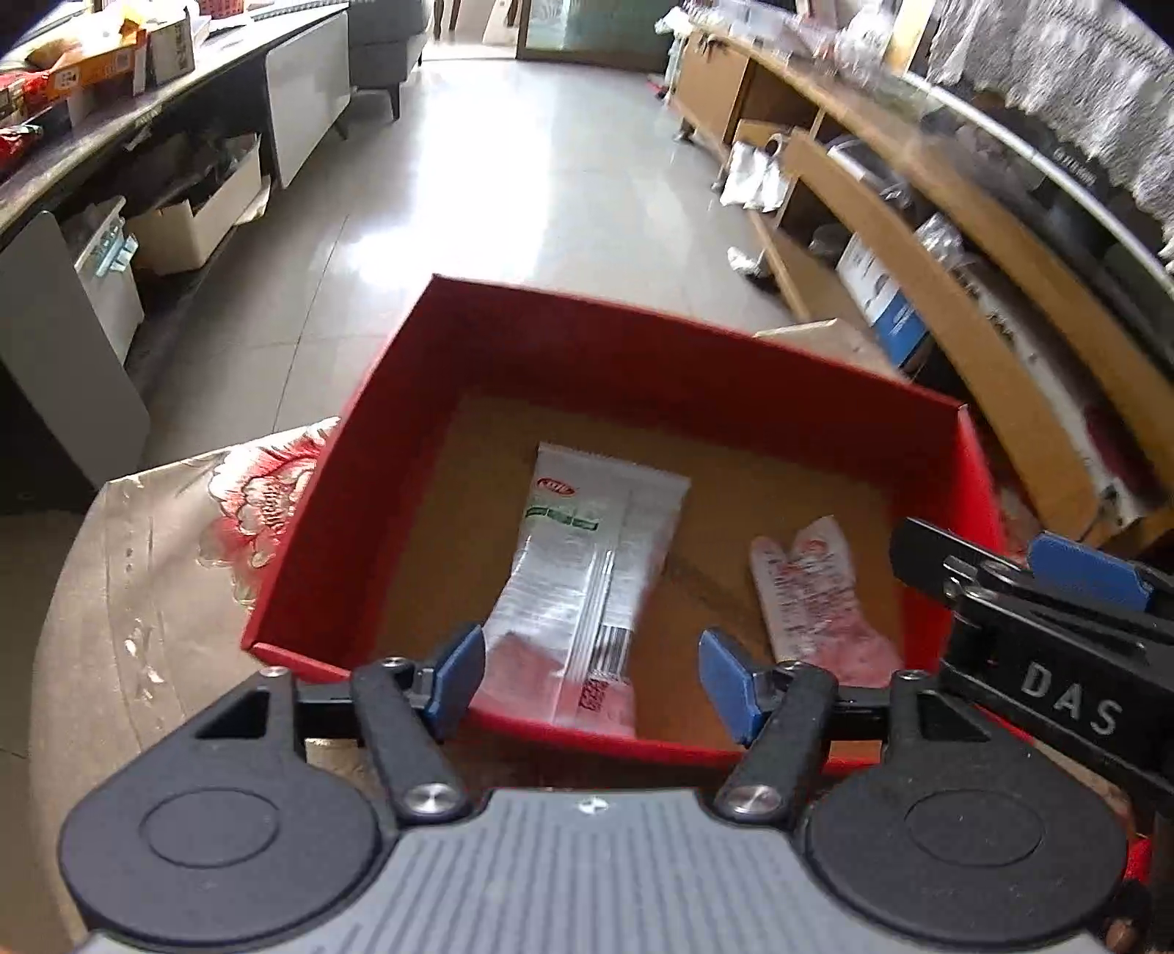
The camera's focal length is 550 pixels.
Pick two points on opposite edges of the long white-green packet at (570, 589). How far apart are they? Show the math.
Actual size ~ 4.9 cm
Endpoints: (510, 576), (642, 605)
Size in pixels = sqrt((642 - 510)**2 + (605 - 576)**2) = 135 px
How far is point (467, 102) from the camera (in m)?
1.259
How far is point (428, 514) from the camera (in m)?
0.230
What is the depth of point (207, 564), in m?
0.199
